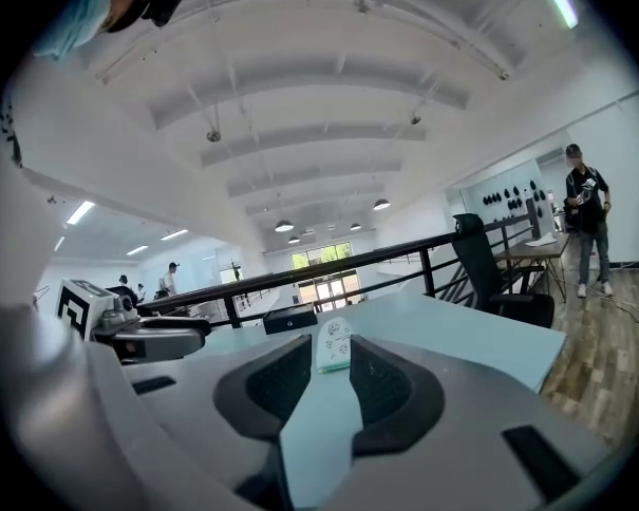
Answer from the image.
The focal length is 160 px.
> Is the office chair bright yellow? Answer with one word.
No
> Now find how far the point near (334, 345) is from pixel (285, 239). No need to be exact.
Straight line: 684 cm.
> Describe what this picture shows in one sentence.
A wide-angle view from a gripper shows its two dark jaws around a small pale item with markings on it, above a light blue table in a large white room with a railing, an office chair and a few people.
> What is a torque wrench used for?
Tightening bolts to a set torque
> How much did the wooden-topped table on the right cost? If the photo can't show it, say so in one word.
Unknown
